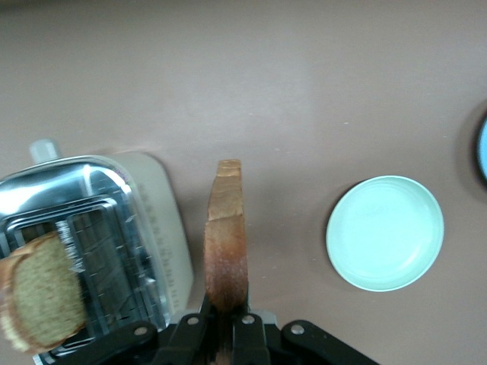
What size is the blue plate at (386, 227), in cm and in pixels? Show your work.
Actual span ≈ 20.0 cm
Edge pixels: (342, 276), (428, 190)
Span in pixels = √((428 − 342)² + (276 − 190)²) = 122 px
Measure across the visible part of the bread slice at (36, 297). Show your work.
Actual span ≈ 10.2 cm
Edge pixels: (18, 249), (56, 346)
Span in pixels = √((56 − 18)² + (346 − 249)²) = 104 px
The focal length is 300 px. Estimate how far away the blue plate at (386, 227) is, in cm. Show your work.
Depth = focal length × actual span / span in pixels = 300 × 20.0 / 122 = 49.2 cm
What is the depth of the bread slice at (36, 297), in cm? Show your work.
Depth = focal length × actual span / span in pixels = 300 × 10.2 / 104 = 29.4 cm
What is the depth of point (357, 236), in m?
0.501
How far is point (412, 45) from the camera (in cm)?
46.9
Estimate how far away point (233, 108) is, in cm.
46.7
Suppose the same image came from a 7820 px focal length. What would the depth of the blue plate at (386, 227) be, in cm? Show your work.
Depth = focal length × actual span / span in pixels = 7820 × 20.0 / 122 = 1282.0 cm
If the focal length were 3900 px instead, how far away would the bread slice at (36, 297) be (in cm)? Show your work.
Depth = focal length × actual span / span in pixels = 3900 × 10.2 / 104 = 382.5 cm
